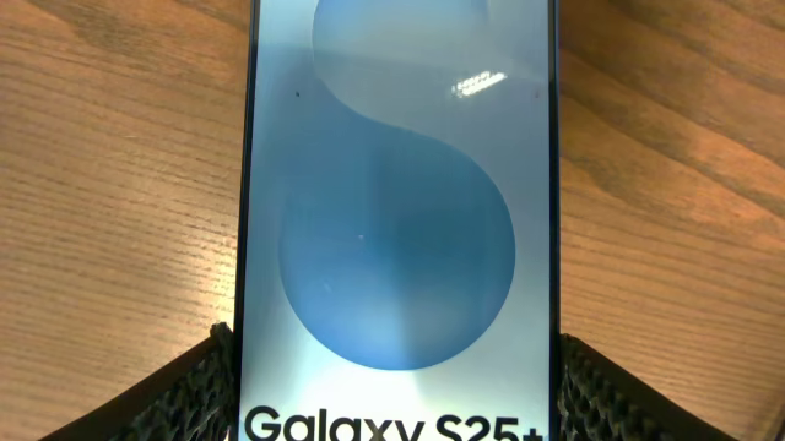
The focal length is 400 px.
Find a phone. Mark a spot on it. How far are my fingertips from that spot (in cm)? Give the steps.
Where the fingertips would meet: pixel (391, 361), depth ≈ 9.5 cm
Phone: pixel (398, 221), depth ≈ 8.8 cm
Forward = object depth − fingertip depth = 8.8 − 9.5 = -0.7 cm
Right of the fingertips ≈ 0.1 cm
Down from the fingertips ≈ -3.4 cm
Total distance = √(forward² + right² + down²) = √((-0.7)² + 0.1² + (-3.4)²) = 3.5 cm
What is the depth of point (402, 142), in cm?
8.8
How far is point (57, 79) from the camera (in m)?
0.121
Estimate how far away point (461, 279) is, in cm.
8.9
